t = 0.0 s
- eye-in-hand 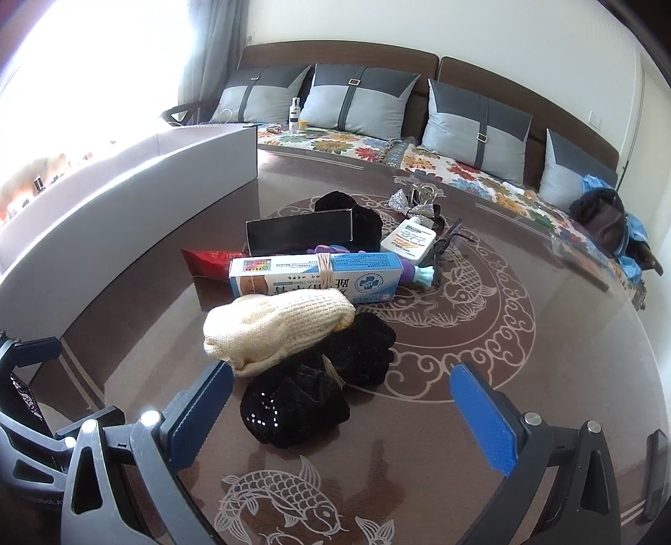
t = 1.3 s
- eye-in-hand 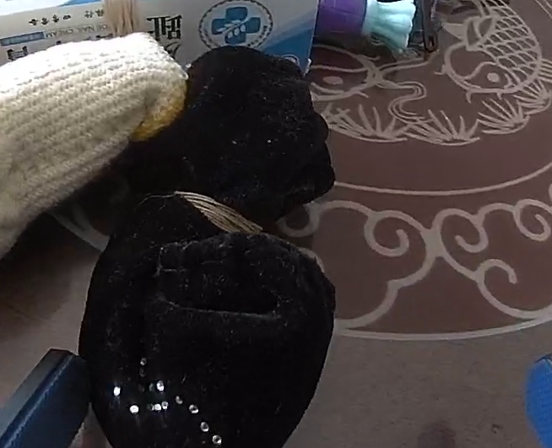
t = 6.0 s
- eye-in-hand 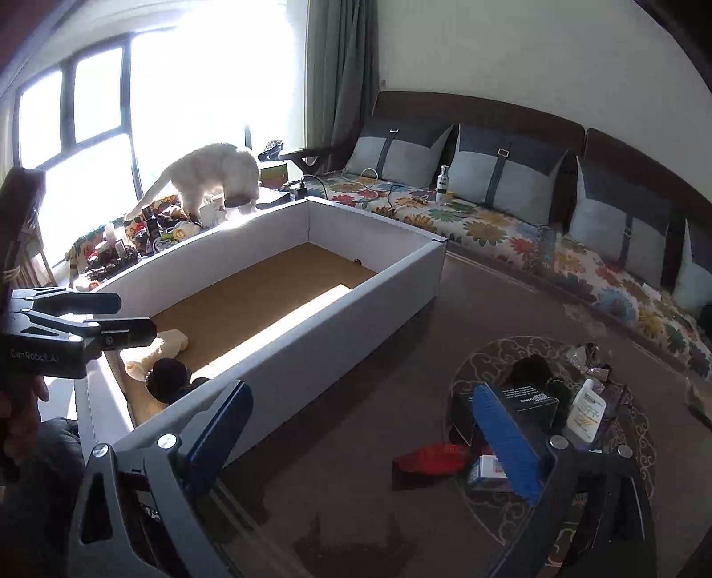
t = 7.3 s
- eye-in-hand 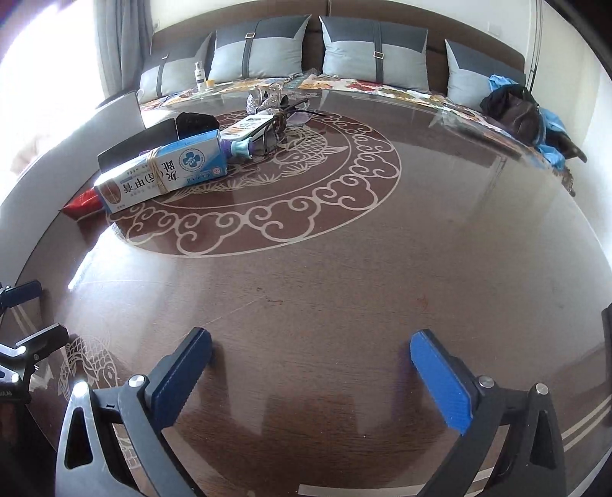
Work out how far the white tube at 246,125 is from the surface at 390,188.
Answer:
19.1cm
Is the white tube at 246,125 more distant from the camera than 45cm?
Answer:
no
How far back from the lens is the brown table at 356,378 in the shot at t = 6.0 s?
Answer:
30.7cm
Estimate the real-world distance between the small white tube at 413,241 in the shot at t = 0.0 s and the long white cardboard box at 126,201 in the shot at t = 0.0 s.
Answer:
33.4cm
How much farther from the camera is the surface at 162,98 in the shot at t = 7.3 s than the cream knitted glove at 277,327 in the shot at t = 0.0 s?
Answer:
79.1cm
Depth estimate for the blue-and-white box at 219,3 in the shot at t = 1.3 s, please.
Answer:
14.9cm
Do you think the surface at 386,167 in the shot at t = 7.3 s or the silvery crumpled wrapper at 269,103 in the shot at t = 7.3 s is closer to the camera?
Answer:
the surface at 386,167 in the shot at t = 7.3 s
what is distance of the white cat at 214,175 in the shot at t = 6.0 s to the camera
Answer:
79.8cm
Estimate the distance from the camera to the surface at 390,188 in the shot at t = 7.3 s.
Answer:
19.0cm
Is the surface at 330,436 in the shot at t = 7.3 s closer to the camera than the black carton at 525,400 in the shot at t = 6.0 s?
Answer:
yes
